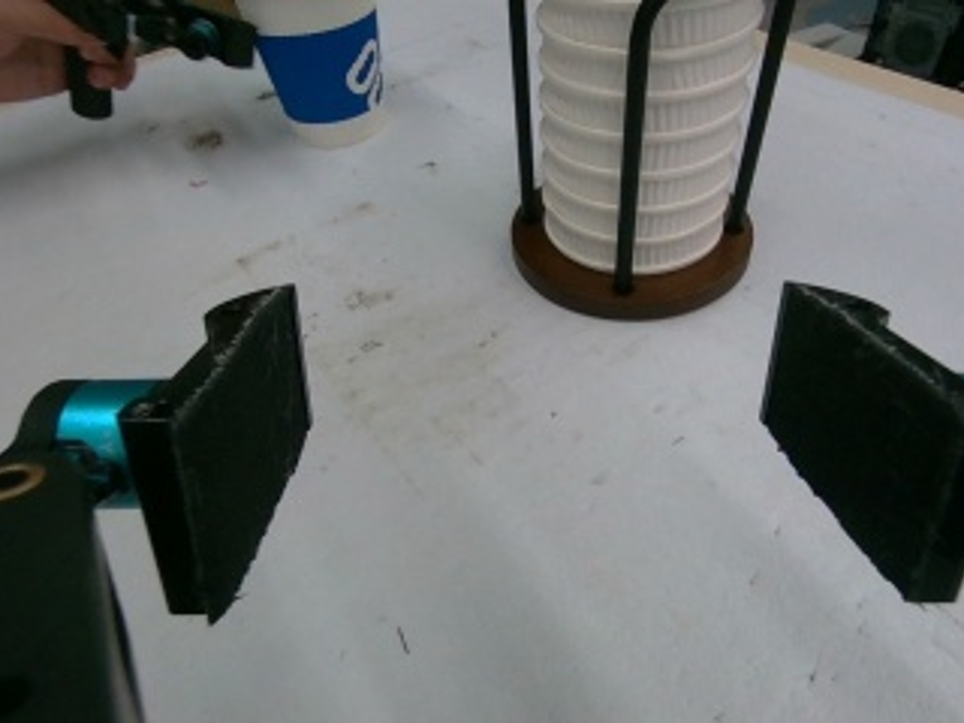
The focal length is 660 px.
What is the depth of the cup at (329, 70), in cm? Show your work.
Real size ~ 6.3 cm
Edge pixels: (270, 74), (381, 68)
Apparent size = sqrt((381 - 270)**2 + (74 - 68)**2) = 111 px
Depth = focal length * real size / apparent size = 660 * 6.3 / 111 = 37.5 cm
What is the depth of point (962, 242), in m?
0.285
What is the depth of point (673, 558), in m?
0.197
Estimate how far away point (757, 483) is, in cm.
21.2
